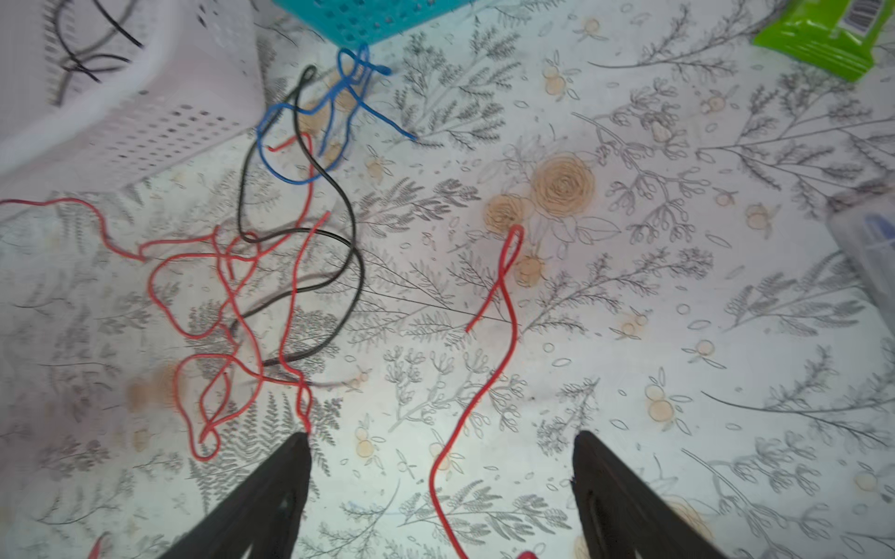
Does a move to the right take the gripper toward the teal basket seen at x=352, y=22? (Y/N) N
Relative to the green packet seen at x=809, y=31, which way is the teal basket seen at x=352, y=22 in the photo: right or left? left
